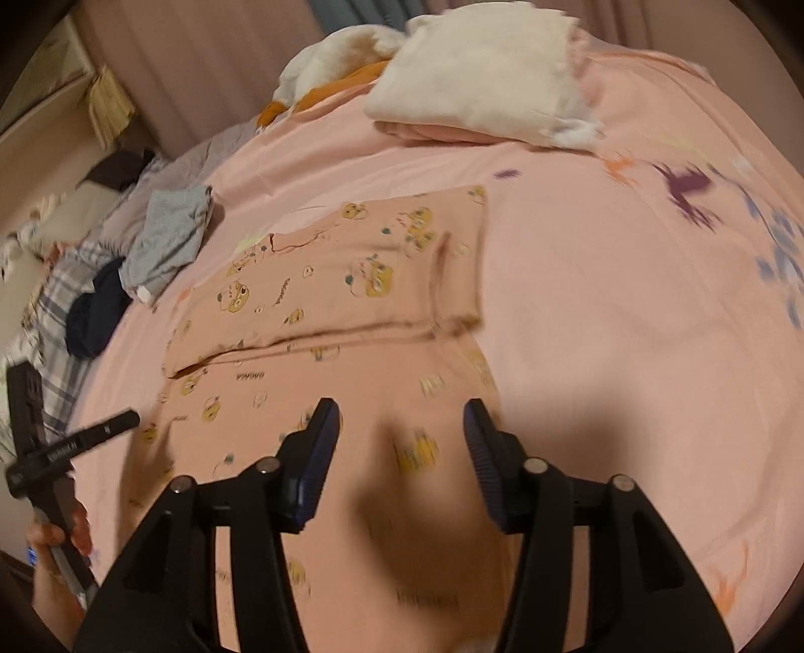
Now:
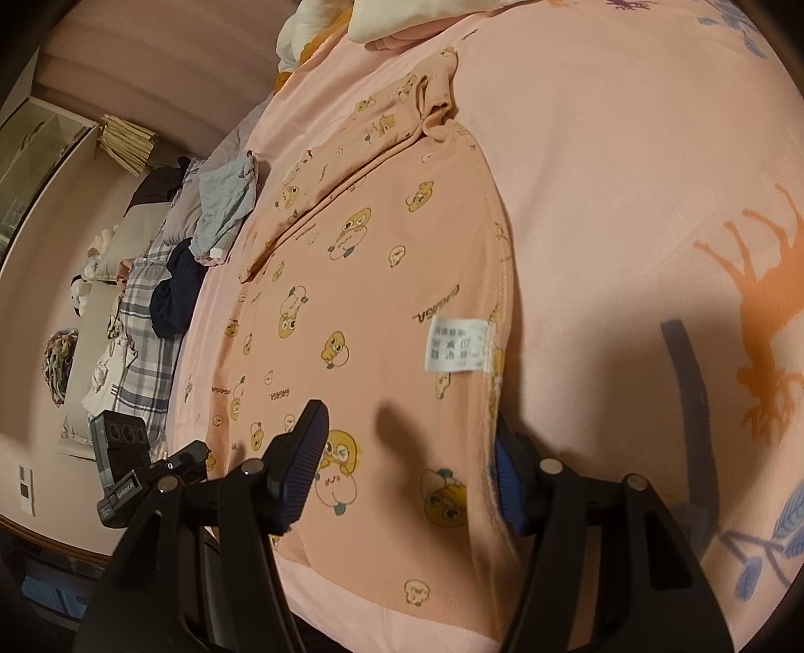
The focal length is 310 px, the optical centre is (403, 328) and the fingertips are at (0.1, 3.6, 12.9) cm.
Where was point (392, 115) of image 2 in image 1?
[390, 268]
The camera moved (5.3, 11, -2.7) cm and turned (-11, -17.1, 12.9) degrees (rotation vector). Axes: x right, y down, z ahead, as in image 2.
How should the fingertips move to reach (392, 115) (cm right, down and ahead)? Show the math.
Same point in image 1: (390, 268)
Lens distortion: too large to triangulate
Depth by eye ≈ 24.2 cm
Right of the camera ≈ -1.1 cm
Down from the camera ≈ -20.2 cm
Offset = (right, down, depth) − fingertips = (-1.1, -20.2, 24.2) − (0.1, 3.6, 12.9) = (-1.2, -23.8, 11.3) cm
Would the fingertips close on that exact spot? no
